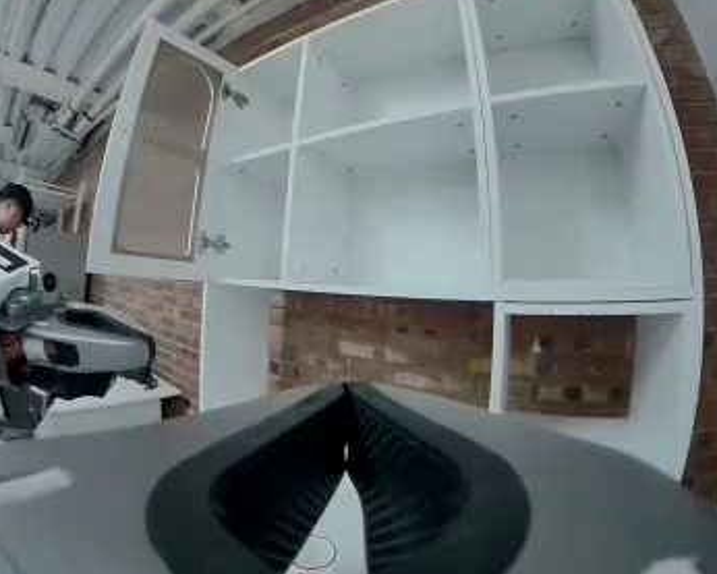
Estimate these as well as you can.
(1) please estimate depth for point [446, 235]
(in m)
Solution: 0.718 m
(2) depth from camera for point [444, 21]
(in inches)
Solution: 21.8 in
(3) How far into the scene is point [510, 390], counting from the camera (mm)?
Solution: 712 mm
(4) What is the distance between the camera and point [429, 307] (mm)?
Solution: 811 mm
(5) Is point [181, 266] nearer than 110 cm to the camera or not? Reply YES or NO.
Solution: YES
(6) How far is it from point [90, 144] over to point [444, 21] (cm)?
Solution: 361.3 cm
